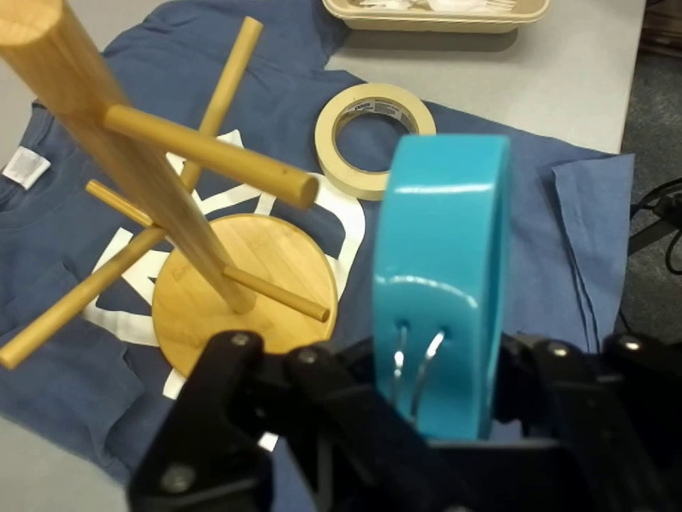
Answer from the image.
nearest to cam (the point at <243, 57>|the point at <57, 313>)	The point at <57, 313>
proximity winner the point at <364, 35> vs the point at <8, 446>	The point at <8, 446>
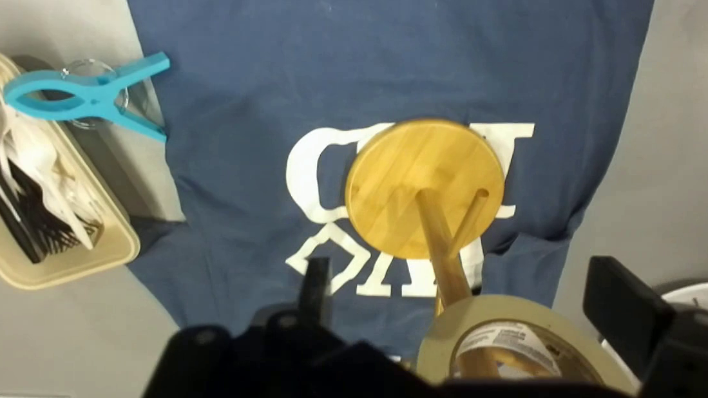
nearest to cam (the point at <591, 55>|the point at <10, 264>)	The point at <591, 55>
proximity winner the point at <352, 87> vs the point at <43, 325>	The point at <352, 87>
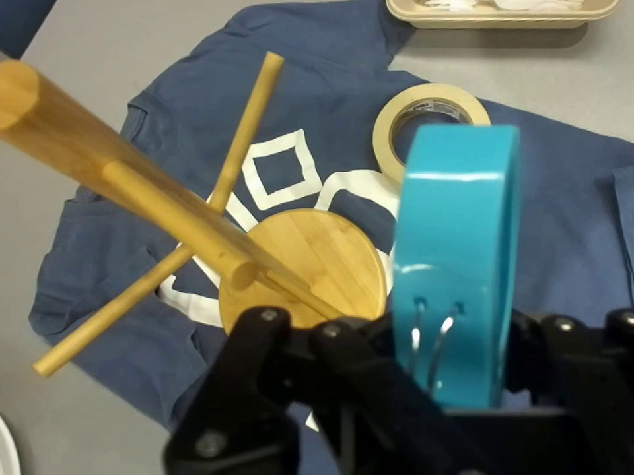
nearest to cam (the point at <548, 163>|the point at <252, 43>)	The point at <548, 163>
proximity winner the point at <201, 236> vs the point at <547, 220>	The point at <201, 236>
